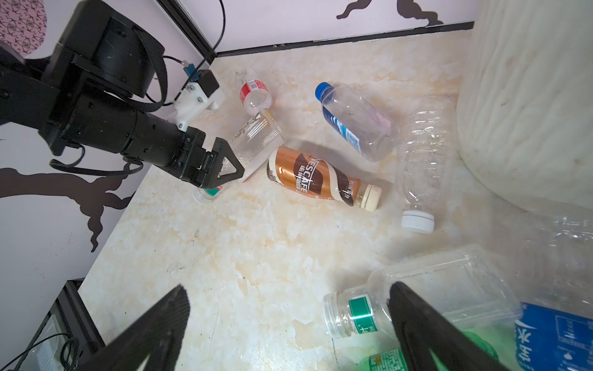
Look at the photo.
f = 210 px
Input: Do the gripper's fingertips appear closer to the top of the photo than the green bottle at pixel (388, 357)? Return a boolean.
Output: True
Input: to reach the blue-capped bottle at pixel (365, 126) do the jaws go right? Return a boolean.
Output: True
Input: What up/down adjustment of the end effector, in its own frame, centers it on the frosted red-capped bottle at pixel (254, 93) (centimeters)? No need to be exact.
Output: 4 cm up
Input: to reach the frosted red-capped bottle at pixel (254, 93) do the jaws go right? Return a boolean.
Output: False
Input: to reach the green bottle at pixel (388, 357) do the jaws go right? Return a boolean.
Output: True
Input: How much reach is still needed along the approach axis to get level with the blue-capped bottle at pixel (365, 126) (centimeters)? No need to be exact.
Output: 22 cm
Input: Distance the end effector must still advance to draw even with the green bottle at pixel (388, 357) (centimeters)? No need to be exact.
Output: 4 cm
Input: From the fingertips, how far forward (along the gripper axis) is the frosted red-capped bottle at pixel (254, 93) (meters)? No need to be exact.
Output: 0.38 m
